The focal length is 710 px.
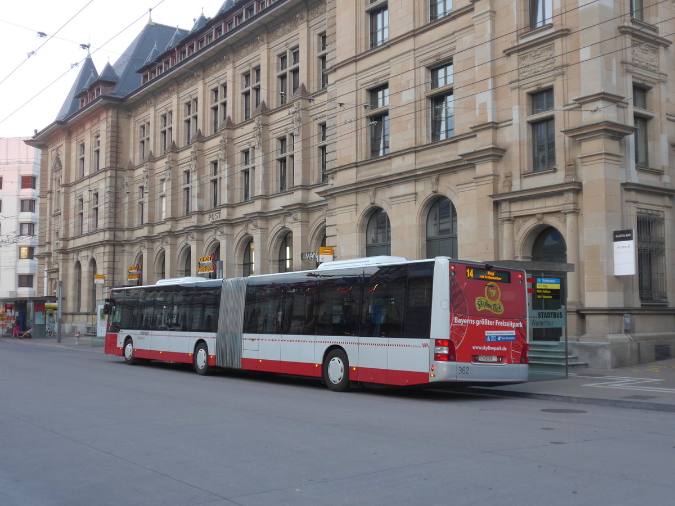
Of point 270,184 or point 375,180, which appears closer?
point 375,180

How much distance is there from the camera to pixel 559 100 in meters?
22.0

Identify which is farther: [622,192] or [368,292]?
[622,192]

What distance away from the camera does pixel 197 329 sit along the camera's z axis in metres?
23.3

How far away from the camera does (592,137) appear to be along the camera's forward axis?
68.4 ft

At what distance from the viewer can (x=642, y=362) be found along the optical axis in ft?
68.8

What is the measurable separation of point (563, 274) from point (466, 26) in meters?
10.0

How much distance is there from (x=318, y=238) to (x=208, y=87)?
14.6 metres

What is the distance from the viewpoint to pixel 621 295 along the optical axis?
67.8 ft

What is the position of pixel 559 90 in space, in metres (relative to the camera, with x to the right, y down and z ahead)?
(6.94, -5.06, 22.02)

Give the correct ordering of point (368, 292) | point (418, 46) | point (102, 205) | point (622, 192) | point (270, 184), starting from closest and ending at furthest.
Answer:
1. point (368, 292)
2. point (622, 192)
3. point (418, 46)
4. point (270, 184)
5. point (102, 205)

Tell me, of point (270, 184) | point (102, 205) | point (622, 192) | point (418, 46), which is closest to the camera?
point (622, 192)

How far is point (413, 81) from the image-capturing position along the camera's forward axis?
27516 mm

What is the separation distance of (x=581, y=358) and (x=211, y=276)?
25721 mm

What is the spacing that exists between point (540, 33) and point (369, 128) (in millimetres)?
8975

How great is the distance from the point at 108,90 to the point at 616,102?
44629 mm

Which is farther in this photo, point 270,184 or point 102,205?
point 102,205

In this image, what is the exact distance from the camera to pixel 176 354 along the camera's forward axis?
24.3 m

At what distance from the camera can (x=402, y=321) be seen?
15359 mm

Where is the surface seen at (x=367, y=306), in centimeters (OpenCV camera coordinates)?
(70, 124, 1634)

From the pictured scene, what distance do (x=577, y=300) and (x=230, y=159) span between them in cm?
2487

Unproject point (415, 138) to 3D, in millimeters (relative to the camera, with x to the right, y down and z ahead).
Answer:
(3023, -4432, 27203)

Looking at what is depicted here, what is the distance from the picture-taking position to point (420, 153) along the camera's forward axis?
27078 mm
